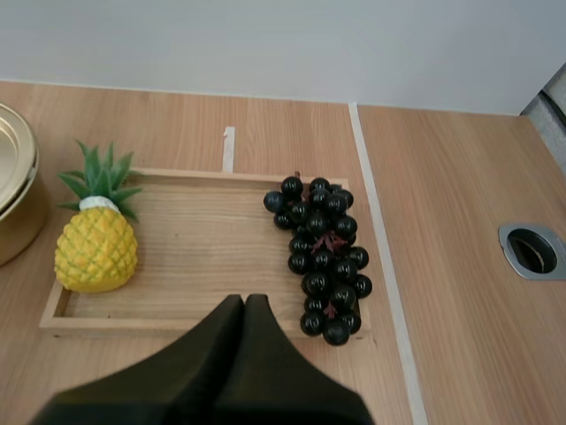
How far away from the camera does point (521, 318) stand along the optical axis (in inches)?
13.08

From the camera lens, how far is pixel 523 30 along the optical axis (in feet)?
1.30

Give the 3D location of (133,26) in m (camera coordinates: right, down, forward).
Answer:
(-0.166, -0.208, 0.372)

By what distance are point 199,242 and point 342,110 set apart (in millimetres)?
270

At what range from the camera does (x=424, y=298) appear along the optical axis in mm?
331

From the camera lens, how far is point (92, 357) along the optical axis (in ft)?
0.89

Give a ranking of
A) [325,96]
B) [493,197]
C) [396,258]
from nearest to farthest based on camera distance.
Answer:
[396,258] → [493,197] → [325,96]

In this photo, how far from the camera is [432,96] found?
0.47 m

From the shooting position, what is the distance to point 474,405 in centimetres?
28.4

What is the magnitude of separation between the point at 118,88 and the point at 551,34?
1.755ft

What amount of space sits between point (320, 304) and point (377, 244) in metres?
0.11

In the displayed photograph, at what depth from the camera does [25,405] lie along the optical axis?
0.819 feet

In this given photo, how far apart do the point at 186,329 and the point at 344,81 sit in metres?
0.35

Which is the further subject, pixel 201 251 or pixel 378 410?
pixel 201 251

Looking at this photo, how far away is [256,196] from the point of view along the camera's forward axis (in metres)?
0.36

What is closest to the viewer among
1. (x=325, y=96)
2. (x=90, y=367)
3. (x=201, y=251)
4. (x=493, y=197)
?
(x=90, y=367)

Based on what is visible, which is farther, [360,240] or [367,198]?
[367,198]

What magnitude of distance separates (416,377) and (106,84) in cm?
48.0

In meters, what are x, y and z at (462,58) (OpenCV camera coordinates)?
(0.221, -0.196, 0.423)

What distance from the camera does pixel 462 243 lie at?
0.37 meters

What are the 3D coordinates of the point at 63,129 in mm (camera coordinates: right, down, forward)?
(-256, -100, 392)

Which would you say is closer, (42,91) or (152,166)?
(152,166)

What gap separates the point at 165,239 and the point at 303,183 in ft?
0.48
